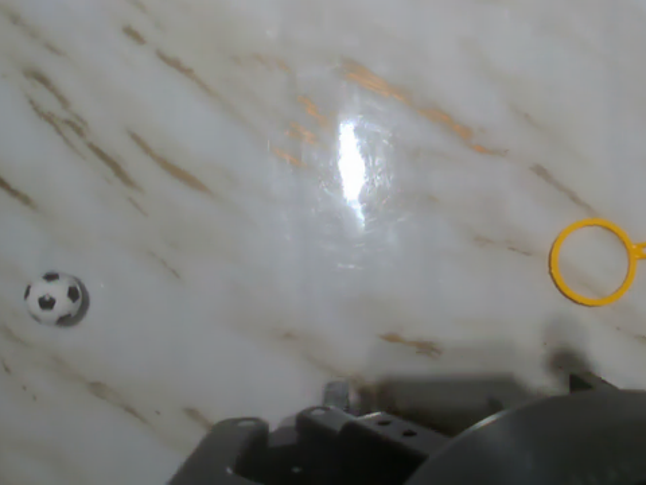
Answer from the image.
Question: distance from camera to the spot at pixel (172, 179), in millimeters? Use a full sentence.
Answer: The camera sees the spot at pixel (172, 179) at a depth of 441 millimeters.

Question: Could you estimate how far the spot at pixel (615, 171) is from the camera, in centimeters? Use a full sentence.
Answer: The camera is separated from the spot at pixel (615, 171) by 42.0 centimeters.

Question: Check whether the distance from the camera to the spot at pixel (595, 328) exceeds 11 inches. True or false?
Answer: True

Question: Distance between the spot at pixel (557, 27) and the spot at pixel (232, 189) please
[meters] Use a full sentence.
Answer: Between the spot at pixel (557, 27) and the spot at pixel (232, 189), the distance is 0.256 meters.

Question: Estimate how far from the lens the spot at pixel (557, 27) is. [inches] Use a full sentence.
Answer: From the viewpoint of this photo, the spot at pixel (557, 27) is 16.6 inches away.

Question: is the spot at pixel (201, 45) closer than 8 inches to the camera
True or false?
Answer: False

